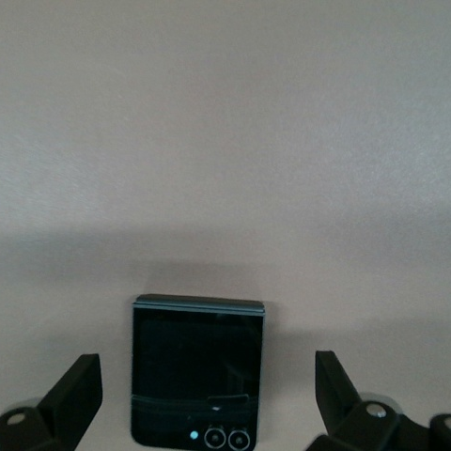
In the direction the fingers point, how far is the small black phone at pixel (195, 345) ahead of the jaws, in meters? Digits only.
0.026
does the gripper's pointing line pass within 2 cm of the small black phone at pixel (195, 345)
Yep.
